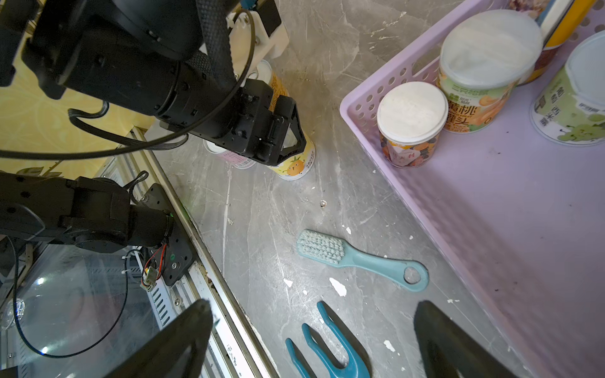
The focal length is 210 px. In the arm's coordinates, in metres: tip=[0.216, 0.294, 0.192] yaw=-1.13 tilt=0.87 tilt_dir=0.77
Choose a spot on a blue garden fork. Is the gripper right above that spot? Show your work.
Blue garden fork: pixel (354, 367)
Where the gripper would land: (364, 286)
Gap right in the image ≈ -0.017 m
Gap up in the image ≈ -0.075 m
Image right, in the arm's axes = (cos(yaw), sin(yaw)) = (cos(-1.13), sin(-1.13)) = (0.427, -0.904)
Image up, in the arm's axes = (-sin(yaw), cos(yaw)) = (0.904, 0.427)
Move = gap right × image right + gap up × image up = -0.017 × (0.427, -0.904) + (-0.075) × (0.904, 0.427) = (-0.075, -0.017) m
New position = tip + move = (0.216, 0.294) + (-0.075, -0.017) = (0.141, 0.277) m
Distance to move = √((-0.075)² + (-0.017)²) = 0.077 m
Lined up (within 0.02 m)? 0.077 ≥ 0.02, so no
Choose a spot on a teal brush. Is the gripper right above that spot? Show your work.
Teal brush: pixel (353, 258)
Where the gripper would land: (364, 286)
Gap right in the image ≈ -0.011 m
Gap up in the image ≈ 0.032 m
Image right, in the arm's axes = (cos(yaw), sin(yaw)) = (cos(-1.13), sin(-1.13)) = (0.427, -0.904)
Image up, in the arm's axes = (-sin(yaw), cos(yaw)) = (0.904, 0.427)
Move = gap right × image right + gap up × image up = -0.011 × (0.427, -0.904) + 0.032 × (0.904, 0.427) = (0.024, 0.024) m
New position = tip + move = (0.216, 0.294) + (0.024, 0.024) = (0.240, 0.318) m
Distance to move = √(0.024² + 0.024²) = 0.034 m
Lined up (within 0.02 m)? 0.034 ≥ 0.02, so no
